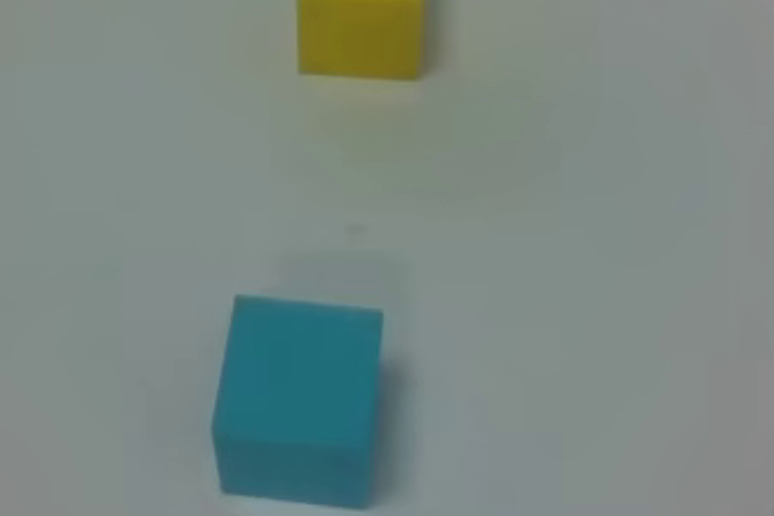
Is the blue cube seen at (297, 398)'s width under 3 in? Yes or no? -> Yes.
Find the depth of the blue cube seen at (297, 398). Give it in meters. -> 0.341 m.
